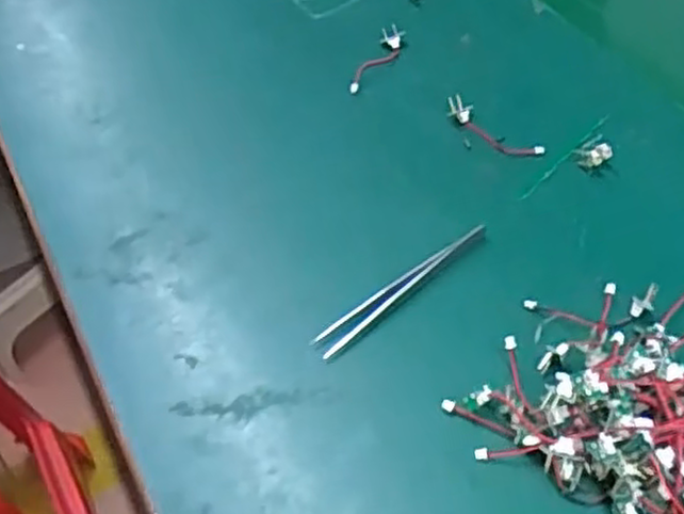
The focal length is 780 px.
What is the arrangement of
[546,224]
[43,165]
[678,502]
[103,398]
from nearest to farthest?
[678,502], [103,398], [546,224], [43,165]

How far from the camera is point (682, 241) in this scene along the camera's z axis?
0.380 m

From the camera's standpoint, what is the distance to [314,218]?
414mm

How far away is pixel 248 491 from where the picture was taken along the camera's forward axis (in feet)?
1.035

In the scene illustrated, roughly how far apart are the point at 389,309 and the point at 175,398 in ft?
0.344

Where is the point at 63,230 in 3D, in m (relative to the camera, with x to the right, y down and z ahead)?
(-0.150, -0.014, 0.425)

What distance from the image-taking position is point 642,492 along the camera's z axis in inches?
11.26

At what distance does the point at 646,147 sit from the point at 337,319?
0.685ft

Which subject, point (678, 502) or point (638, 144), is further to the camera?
point (638, 144)

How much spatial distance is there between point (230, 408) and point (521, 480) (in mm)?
127

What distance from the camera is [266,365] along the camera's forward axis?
35.3 cm

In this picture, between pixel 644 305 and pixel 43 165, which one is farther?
pixel 43 165

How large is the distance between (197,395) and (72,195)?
16.3 centimetres

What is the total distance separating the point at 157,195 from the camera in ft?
1.443

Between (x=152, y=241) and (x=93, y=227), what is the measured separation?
0.124ft

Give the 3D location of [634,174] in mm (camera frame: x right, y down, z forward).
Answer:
(158, -45, 414)

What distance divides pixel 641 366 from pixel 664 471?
4.4 centimetres

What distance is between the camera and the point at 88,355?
36.4cm

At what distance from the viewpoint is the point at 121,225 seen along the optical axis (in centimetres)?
42.2

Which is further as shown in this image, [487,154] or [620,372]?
[487,154]

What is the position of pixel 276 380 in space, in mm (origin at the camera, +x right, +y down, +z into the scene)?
(-29, 55, 348)

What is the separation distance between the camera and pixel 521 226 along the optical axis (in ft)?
1.306

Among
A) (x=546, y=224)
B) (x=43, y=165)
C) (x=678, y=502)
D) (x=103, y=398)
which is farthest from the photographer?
(x=43, y=165)
